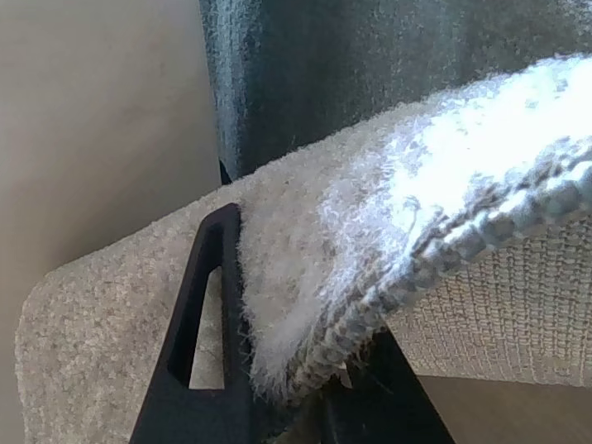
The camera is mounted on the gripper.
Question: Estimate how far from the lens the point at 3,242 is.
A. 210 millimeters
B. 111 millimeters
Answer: A

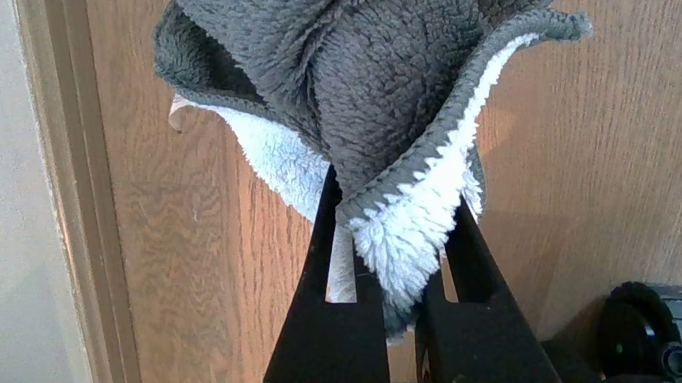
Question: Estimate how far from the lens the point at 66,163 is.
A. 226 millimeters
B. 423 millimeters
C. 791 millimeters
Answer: B

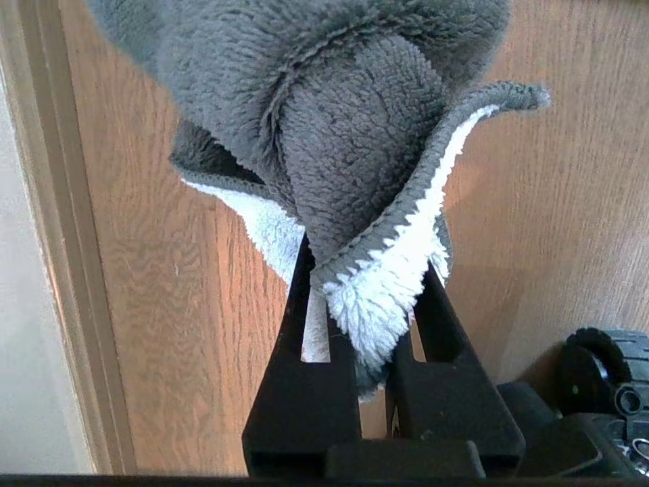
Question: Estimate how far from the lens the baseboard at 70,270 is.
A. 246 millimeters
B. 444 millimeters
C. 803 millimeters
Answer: B

